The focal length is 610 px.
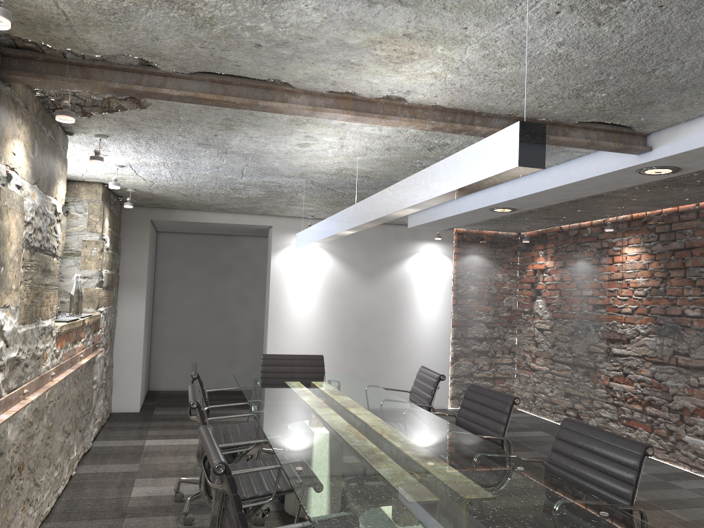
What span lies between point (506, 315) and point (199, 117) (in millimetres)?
3964

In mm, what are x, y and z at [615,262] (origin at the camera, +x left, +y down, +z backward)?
(-1954, -8, -4518)

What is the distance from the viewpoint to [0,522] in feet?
8.23

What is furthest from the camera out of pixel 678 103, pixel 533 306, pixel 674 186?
pixel 533 306

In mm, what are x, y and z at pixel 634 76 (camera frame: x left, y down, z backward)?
(-1048, -694, -2258)

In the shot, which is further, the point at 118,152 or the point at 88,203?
the point at 88,203

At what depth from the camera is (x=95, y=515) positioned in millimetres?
3441

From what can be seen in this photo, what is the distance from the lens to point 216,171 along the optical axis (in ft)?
14.4

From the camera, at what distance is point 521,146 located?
4.84 feet

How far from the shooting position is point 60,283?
4.92 m

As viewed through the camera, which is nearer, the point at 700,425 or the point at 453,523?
the point at 453,523

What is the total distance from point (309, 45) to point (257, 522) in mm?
2567

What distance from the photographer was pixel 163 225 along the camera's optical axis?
7044mm

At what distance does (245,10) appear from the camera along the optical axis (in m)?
1.85

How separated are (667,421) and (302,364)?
2.51 meters

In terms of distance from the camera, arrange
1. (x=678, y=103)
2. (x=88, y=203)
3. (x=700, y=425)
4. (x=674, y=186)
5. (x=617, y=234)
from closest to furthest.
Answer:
(x=678, y=103) → (x=700, y=425) → (x=674, y=186) → (x=617, y=234) → (x=88, y=203)

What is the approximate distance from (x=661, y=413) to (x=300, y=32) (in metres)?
3.46

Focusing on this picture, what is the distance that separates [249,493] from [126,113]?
189 cm

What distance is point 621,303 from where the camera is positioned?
443 centimetres

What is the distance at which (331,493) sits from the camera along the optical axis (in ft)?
5.96

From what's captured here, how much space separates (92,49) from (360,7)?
105 centimetres

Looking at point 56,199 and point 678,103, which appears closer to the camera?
point 678,103

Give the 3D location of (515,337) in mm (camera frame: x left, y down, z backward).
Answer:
(-1564, 708, -5839)
